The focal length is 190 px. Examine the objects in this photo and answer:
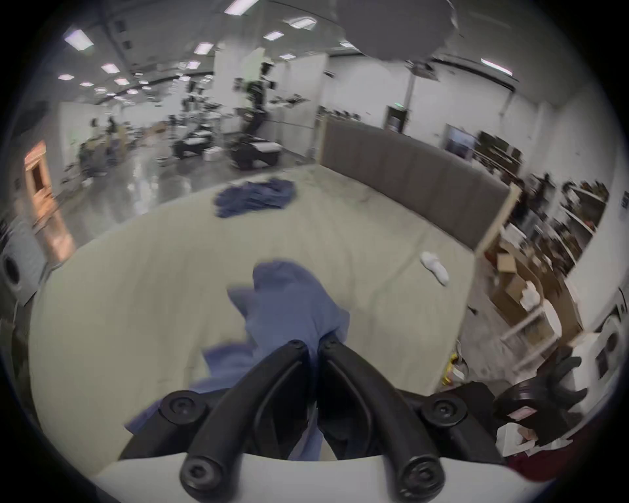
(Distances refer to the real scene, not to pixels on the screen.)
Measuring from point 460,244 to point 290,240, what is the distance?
0.776 meters

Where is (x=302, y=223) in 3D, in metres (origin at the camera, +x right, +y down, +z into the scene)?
(-0.043, -0.102, 0.652)

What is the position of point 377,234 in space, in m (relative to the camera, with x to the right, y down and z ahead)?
(0.231, -0.063, 0.656)

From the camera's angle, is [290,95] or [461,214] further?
[290,95]

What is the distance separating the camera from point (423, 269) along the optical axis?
55.0 centimetres

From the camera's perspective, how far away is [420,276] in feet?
1.721

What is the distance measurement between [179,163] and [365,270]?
3683mm

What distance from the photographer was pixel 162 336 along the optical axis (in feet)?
0.941

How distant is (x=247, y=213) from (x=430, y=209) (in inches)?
32.65

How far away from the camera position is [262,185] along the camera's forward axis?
765mm

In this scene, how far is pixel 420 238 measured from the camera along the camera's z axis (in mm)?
683

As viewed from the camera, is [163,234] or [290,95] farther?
[290,95]

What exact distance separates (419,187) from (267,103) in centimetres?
214.7

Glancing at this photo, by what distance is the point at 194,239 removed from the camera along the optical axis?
52.7 cm

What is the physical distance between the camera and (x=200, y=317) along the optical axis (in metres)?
0.344

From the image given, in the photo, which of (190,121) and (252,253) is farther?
(190,121)

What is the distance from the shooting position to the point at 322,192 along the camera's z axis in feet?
2.843

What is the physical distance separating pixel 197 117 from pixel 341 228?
3768 millimetres

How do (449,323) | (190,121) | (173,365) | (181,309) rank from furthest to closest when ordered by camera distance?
(190,121) → (449,323) → (181,309) → (173,365)

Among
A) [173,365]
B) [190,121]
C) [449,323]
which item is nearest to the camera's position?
[173,365]

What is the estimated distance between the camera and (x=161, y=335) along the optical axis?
0.945 ft

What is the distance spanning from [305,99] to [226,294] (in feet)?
8.854

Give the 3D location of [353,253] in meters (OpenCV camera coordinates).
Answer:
(0.122, 0.003, 0.566)
